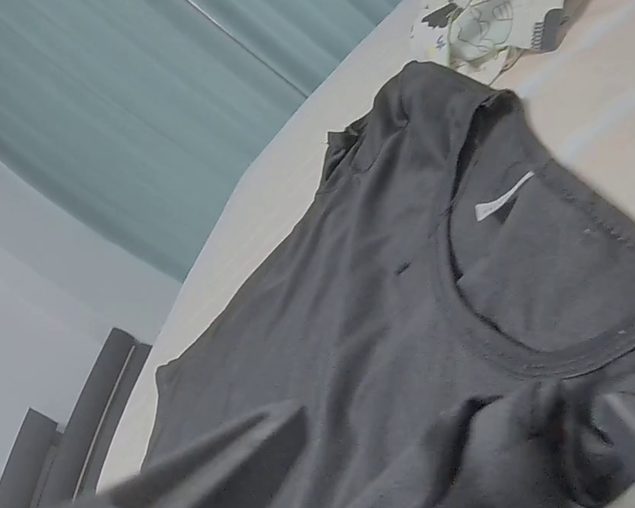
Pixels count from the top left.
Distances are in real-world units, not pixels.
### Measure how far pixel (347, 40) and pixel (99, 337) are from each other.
Around 2.112 m.

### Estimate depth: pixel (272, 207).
0.660 m, roughly.

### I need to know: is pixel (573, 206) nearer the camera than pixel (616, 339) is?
no

